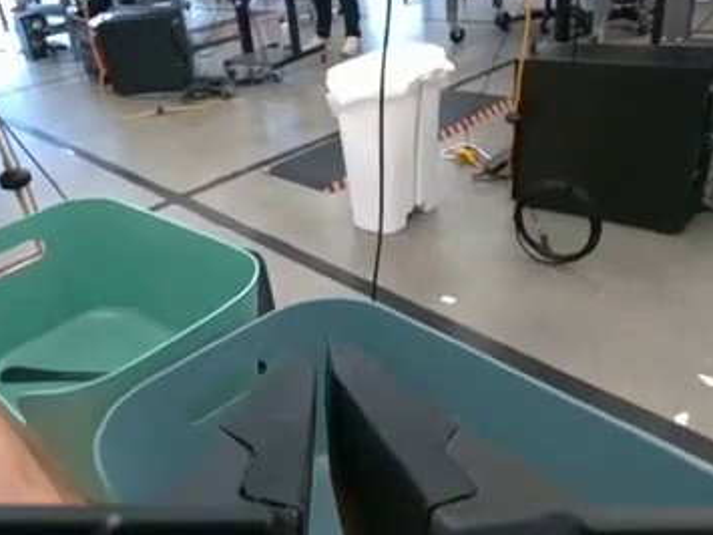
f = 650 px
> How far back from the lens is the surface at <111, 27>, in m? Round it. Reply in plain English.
4.3 meters or so.
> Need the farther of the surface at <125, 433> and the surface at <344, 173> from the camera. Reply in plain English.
Looks like the surface at <344, 173>.
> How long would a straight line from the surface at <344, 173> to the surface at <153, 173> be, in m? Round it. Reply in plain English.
Around 1.0 meters.
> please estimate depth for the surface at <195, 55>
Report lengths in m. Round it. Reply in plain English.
About 4.9 meters from the camera.
